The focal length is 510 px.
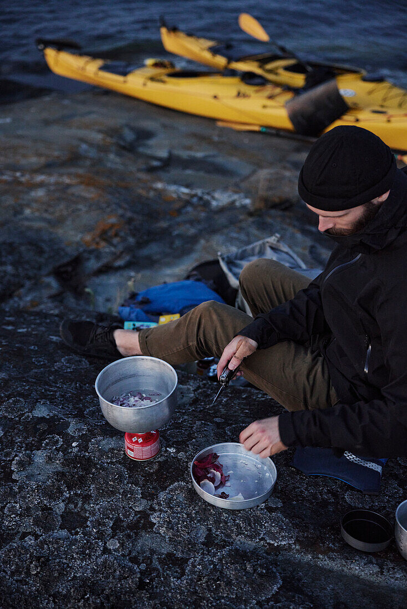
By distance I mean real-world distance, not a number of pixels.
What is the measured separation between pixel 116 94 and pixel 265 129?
162 inches

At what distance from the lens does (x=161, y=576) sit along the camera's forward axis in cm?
182

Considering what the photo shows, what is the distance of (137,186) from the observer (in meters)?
6.46

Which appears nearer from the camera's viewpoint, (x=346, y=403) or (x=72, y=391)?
(x=346, y=403)

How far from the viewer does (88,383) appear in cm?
287

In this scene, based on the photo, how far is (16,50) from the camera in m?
14.7

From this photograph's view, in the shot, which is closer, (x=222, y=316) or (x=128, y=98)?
(x=222, y=316)

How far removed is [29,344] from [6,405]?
701 mm

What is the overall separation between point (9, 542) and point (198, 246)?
3867 mm

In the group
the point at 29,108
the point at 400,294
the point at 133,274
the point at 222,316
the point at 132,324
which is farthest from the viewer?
the point at 29,108

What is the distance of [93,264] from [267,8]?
1762 cm

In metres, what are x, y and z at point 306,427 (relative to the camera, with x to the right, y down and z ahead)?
(0.36, 0.43, 1.80)

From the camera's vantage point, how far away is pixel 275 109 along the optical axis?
8273 mm

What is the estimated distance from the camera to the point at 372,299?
1.82 metres

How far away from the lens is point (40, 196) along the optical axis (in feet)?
18.7

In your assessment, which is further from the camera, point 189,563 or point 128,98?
point 128,98

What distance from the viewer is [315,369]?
2.16 m

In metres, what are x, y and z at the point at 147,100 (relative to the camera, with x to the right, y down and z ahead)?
(-1.09, -4.00, 10.00)

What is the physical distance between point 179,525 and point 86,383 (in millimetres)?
1116

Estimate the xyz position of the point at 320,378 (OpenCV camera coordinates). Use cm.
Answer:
(49, 31, 214)

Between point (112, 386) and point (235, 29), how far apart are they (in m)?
17.3

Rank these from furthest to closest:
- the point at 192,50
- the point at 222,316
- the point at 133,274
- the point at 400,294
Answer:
the point at 192,50 → the point at 133,274 → the point at 222,316 → the point at 400,294

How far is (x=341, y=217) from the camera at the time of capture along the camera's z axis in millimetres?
1778
